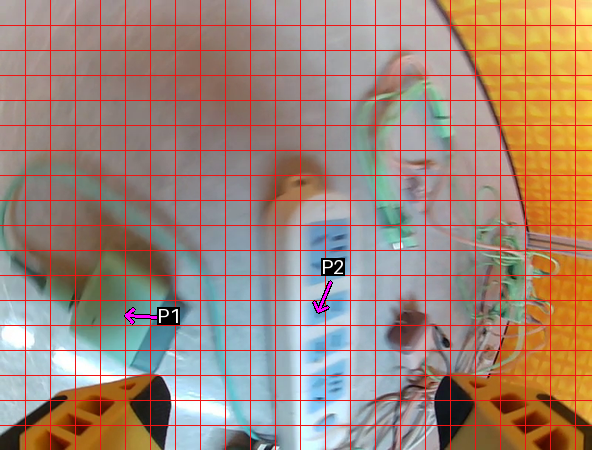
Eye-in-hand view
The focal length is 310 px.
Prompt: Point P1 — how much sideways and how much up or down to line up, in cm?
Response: About 7.5 cm to the left and 0.3 cm up.

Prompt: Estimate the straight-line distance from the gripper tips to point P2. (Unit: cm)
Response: I estimate 8.0 cm.

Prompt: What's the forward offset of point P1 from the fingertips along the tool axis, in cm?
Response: Roughly 2.8 cm.

